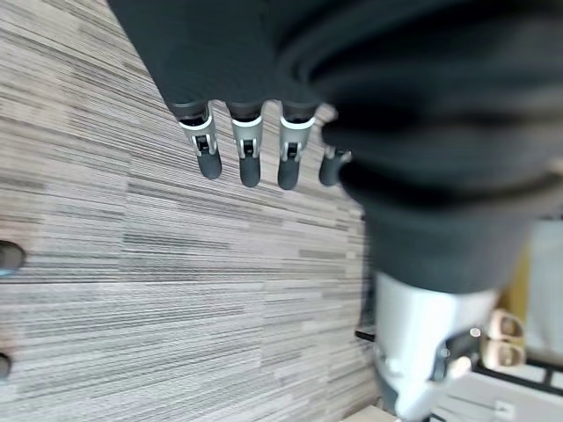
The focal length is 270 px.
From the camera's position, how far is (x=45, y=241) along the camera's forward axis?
0.522 metres

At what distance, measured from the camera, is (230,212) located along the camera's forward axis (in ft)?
2.661

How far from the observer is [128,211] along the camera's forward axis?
62.0 centimetres

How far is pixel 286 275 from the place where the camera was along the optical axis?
3.243 ft

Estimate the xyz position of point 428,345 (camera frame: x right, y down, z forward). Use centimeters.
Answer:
(3.8, 3.1, 7.2)

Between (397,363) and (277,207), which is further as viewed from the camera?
(277,207)

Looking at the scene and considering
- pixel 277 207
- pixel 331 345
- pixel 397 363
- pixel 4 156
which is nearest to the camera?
pixel 397 363

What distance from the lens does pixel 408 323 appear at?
0.243 feet

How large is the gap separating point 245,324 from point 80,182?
0.588m

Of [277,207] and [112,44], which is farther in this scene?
[277,207]

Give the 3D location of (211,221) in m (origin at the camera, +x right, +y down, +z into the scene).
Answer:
(-0.210, -0.021, 0.770)

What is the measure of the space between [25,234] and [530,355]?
158.1 centimetres

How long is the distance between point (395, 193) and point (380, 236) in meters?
0.014

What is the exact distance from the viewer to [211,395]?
0.795 meters

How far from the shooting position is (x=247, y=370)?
88.4cm

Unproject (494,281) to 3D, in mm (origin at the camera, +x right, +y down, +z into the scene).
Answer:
(50, 13, 66)

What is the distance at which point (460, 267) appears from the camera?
6.2 centimetres

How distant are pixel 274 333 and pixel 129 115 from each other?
777mm

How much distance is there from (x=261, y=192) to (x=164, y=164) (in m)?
0.314

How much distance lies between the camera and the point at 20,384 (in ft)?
1.634

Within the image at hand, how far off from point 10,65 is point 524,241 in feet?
2.431

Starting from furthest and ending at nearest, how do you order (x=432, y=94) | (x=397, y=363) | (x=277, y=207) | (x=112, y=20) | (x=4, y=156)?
1. (x=277, y=207)
2. (x=112, y=20)
3. (x=4, y=156)
4. (x=397, y=363)
5. (x=432, y=94)

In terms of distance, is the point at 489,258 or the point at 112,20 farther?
the point at 112,20
